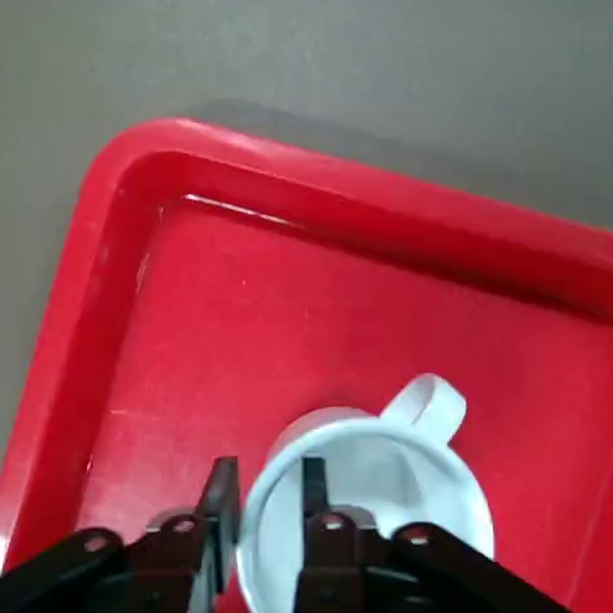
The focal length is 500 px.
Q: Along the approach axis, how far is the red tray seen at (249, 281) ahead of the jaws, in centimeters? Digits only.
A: 7.1
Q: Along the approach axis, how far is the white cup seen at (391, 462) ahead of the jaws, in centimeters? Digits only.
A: 3.0
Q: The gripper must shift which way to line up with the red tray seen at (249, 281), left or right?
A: left
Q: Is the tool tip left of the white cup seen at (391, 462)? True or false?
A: true
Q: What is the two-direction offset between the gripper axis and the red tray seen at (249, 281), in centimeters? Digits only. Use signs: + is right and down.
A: [-1.4, -5.9]
